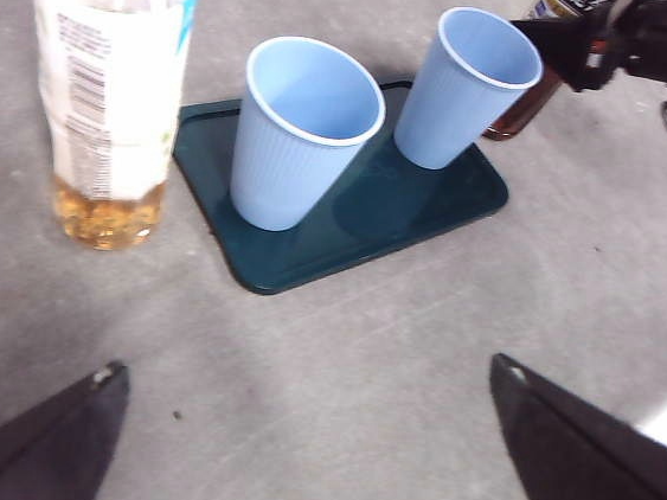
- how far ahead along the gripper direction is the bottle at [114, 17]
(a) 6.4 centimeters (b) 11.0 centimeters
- b
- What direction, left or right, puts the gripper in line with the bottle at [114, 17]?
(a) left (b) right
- a
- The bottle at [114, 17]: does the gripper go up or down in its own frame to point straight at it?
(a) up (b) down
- a
